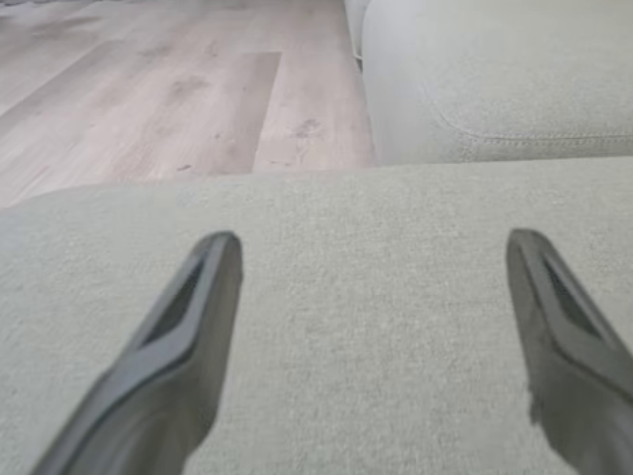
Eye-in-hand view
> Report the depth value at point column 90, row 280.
14 in
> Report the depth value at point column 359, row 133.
63 in
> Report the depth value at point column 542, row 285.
4 in
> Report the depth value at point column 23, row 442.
10 in
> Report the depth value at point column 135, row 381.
3 in
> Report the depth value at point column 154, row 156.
59 in
